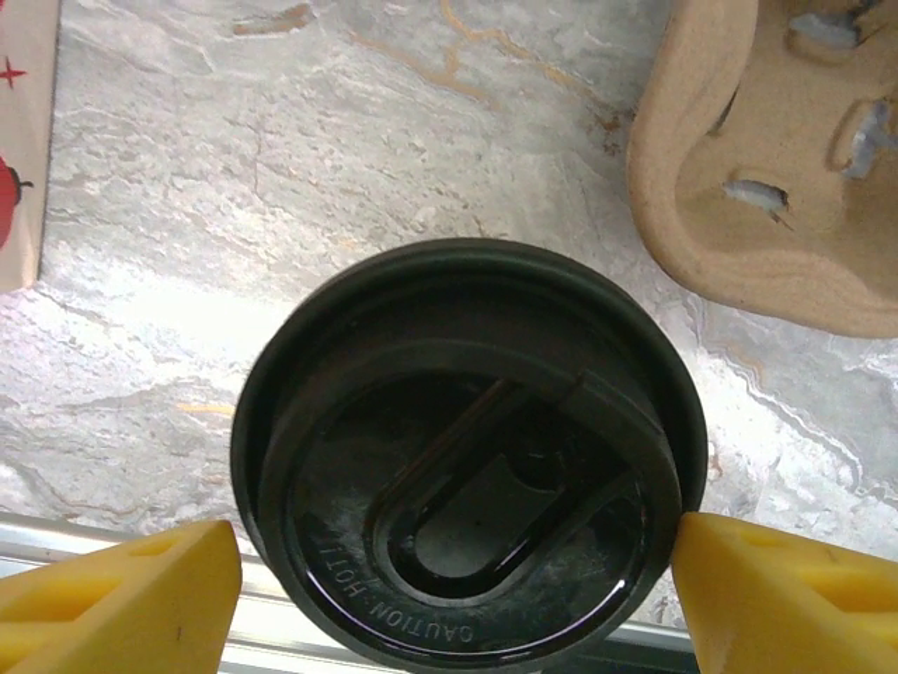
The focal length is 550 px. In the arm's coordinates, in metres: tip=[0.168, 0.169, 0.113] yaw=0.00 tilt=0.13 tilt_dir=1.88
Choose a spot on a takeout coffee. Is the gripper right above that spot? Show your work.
Takeout coffee: at (462, 450)
Going straight down, the gripper lands at: (457, 545)
Offset right in the picture ≈ 0.001 m
Offset up in the picture ≈ 0.022 m
Picture right, in the arm's axes = (cos(yaw), sin(yaw)) = (cos(0.00), sin(0.00)) = (1.000, 0.000)
Picture up, in the arm's axes = (-sin(yaw), cos(yaw)) = (0.000, 1.000)
Move = offset right × picture right + offset up × picture up = 0.001 × (1.000, 0.000) + 0.022 × (0.000, 1.000) = (0.001, 0.022) m
New position = tip + move = (0.168, 0.169) + (0.001, 0.022) = (0.169, 0.191) m
Length of the move = √(0.001² + 0.022²) = 0.022 m
Lined up (within 0.02 m)? 0.022 ≥ 0.02, so no
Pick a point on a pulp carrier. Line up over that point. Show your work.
Pulp carrier: at (786, 155)
Going straight down, the gripper lands at: (457, 545)
Offset right in the picture ≈ 0.099 m
Offset up in the picture ≈ 0.063 m
Picture right, in the arm's axes = (cos(yaw), sin(yaw)) = (cos(0.00), sin(0.00)) = (1.000, 0.000)
Picture up, in the arm's axes = (-sin(yaw), cos(yaw)) = (0.000, 1.000)
Move = offset right × picture right + offset up × picture up = 0.099 × (1.000, 0.000) + 0.063 × (0.000, 1.000) = (0.099, 0.063) m
New position = tip + move = (0.168, 0.169) + (0.099, 0.063) = (0.267, 0.232) m
Length of the move = √(0.099² + 0.063²) = 0.117 m
Lined up to begin with (within 0.02 m)? 0.117 ≥ 0.02, so no
